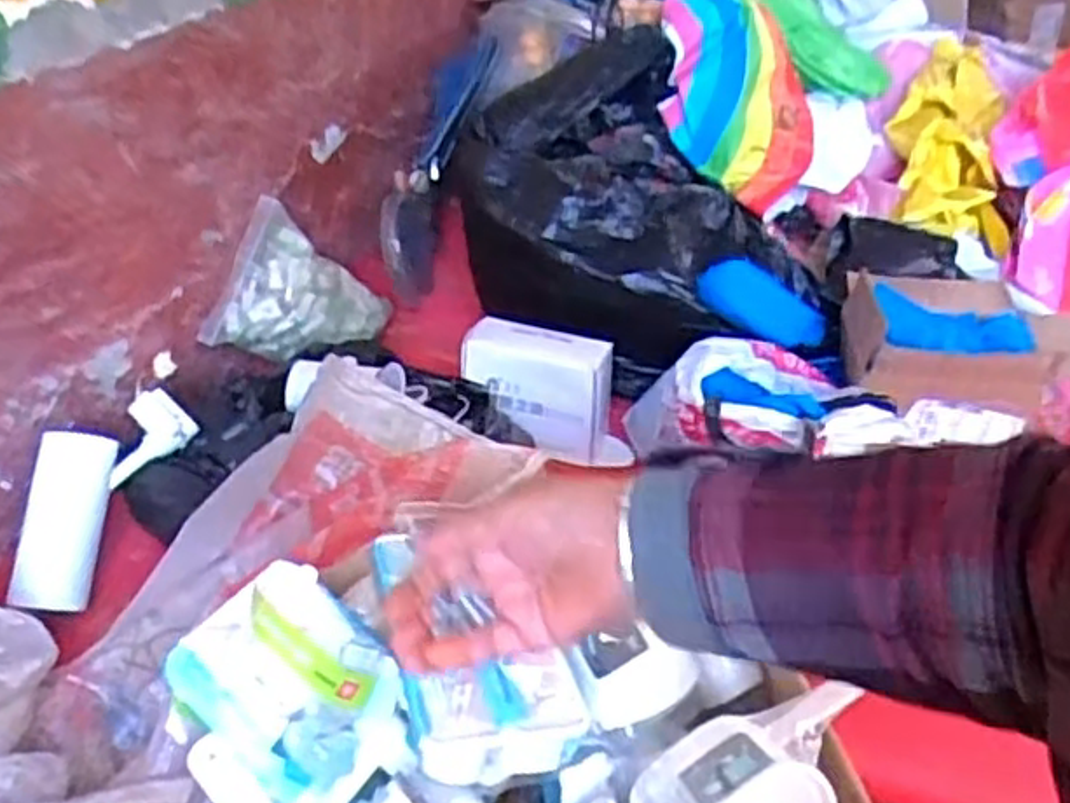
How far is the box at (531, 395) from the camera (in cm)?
133.1
